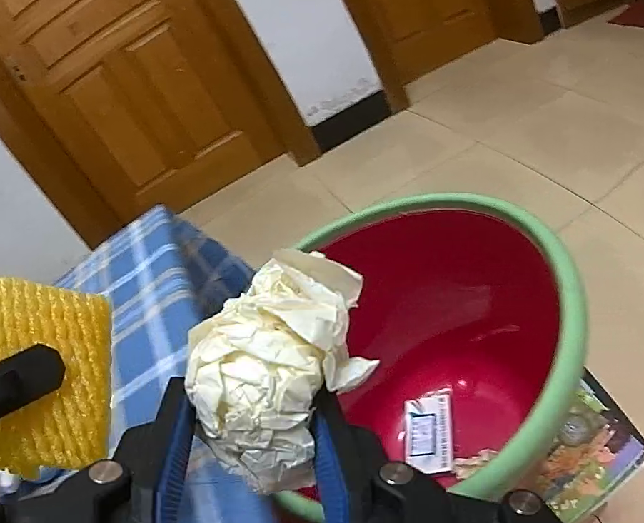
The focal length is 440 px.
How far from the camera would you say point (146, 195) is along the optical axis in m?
1.76

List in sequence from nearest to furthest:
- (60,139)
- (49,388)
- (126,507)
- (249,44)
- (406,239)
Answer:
1. (126,507)
2. (49,388)
3. (406,239)
4. (249,44)
5. (60,139)

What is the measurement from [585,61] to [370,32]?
93.9cm

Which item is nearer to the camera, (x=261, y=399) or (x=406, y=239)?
(x=261, y=399)

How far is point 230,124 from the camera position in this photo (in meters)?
1.74

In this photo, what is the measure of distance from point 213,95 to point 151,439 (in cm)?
176.7

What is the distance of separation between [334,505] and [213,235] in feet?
5.18

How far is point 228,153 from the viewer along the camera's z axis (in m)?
1.79

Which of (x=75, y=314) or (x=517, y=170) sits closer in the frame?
(x=75, y=314)

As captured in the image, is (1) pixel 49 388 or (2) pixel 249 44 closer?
(1) pixel 49 388

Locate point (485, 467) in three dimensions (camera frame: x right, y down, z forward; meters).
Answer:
(0.079, 0.092, 0.177)

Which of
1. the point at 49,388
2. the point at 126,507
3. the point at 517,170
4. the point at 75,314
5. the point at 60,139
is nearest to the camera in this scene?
the point at 126,507

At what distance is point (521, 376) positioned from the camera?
399 mm

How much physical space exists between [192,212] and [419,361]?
1523 mm

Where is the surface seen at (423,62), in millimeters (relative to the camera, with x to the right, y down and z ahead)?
(502, -927, 1881)

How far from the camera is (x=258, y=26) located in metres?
1.38

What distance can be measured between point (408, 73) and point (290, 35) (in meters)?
0.68

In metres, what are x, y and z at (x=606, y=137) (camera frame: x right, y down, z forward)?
(0.896, -0.383, 1.112)

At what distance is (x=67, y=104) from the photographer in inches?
57.36

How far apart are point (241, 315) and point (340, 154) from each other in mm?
1598

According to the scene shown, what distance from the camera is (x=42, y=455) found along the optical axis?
12.6 cm

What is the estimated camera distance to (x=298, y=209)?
1.49 meters

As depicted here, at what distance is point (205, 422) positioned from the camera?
0.338 ft
